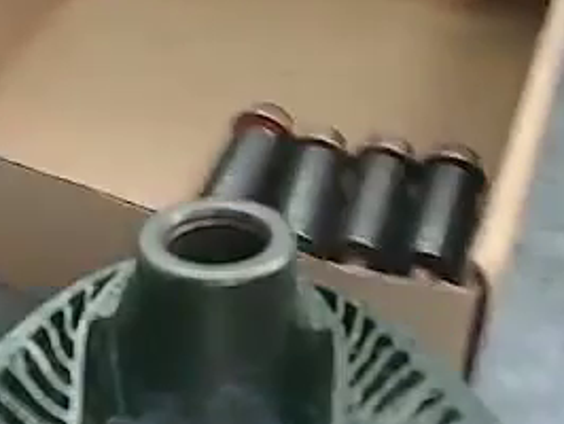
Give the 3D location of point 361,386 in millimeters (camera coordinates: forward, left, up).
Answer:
(104, -8, -18)

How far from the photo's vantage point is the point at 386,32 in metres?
0.35

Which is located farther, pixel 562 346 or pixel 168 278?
pixel 562 346

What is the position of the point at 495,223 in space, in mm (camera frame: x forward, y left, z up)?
(207, -45, -2)

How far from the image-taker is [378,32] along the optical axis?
0.35 metres

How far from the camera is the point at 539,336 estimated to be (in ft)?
0.87

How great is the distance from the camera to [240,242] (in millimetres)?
120

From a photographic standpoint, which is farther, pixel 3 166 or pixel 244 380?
pixel 3 166

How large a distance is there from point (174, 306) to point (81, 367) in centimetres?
1.2

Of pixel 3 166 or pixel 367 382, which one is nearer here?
pixel 367 382

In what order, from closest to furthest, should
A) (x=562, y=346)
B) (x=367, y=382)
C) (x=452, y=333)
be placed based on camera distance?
(x=367, y=382) → (x=452, y=333) → (x=562, y=346)

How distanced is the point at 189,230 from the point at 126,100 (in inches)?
8.69

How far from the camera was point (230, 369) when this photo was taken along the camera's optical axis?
0.11 m

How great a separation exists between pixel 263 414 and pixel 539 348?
16.2 cm

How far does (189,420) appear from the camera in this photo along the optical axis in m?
0.12

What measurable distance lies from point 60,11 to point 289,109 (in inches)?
3.91

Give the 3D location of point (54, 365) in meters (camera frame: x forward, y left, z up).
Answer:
(0.106, 0.024, -0.016)

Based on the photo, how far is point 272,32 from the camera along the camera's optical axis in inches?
13.94

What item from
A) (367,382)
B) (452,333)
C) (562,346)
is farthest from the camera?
(562,346)

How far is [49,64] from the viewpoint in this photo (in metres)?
0.34

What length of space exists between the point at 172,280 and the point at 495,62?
0.26 meters

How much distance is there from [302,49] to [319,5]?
2.7 cm

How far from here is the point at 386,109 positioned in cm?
32.7
